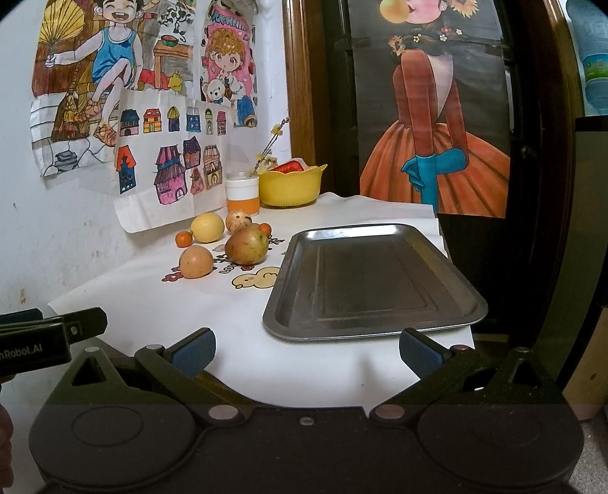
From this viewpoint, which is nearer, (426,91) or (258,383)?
(258,383)

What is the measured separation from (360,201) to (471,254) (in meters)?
0.593

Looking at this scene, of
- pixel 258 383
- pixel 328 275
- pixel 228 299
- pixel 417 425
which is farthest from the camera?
pixel 328 275

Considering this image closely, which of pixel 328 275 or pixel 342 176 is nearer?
pixel 328 275

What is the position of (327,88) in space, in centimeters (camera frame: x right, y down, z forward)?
(8.0, -64.3, 91.4)

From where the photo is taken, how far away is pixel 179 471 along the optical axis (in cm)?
3.6

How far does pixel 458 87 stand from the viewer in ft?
2.598

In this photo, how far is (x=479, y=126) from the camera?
0.823 meters

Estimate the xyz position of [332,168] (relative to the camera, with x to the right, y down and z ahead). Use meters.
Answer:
(0.099, -0.353, 1.038)

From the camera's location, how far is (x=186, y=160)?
20.35 inches

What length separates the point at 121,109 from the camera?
35.5 cm

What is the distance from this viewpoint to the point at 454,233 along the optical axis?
1013 mm

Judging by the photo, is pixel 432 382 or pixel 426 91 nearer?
pixel 432 382

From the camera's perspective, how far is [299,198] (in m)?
0.729

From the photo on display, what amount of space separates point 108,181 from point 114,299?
0.682 ft

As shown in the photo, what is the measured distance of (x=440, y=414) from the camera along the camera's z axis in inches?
1.99

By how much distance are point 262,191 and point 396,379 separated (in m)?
0.635

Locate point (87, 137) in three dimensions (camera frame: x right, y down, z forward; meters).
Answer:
(-0.342, -0.194, 0.314)

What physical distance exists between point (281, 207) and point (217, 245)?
12.26 inches

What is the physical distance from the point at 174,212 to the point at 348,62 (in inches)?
34.00

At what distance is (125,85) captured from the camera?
0.349 metres

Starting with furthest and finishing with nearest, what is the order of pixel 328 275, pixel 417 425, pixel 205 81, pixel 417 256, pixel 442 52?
pixel 442 52
pixel 205 81
pixel 417 256
pixel 328 275
pixel 417 425

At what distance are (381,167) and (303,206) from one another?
1.413 feet
